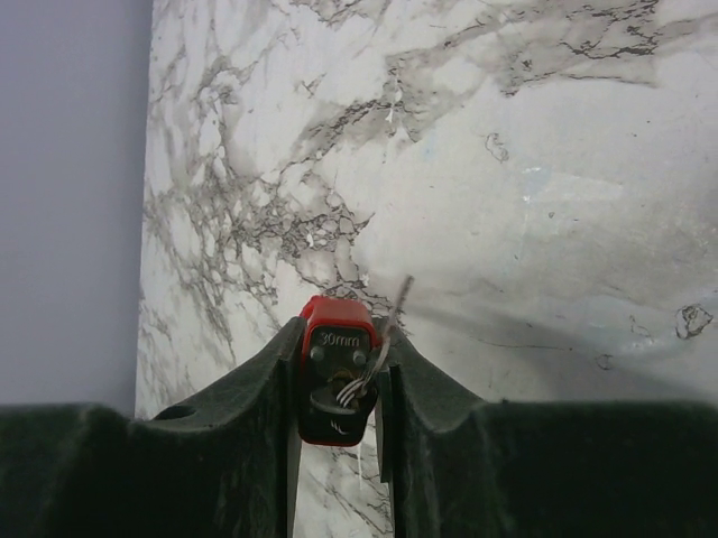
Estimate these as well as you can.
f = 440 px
| true distance the spot at 180,383 to the spot at 399,135 | 16 inches. |
| camera range to the spot at 531,26 | 6 inches. |
| the spot at 180,383 z-depth | 19 inches. |
| camera range to the spot at 310,365 | 5 inches. |
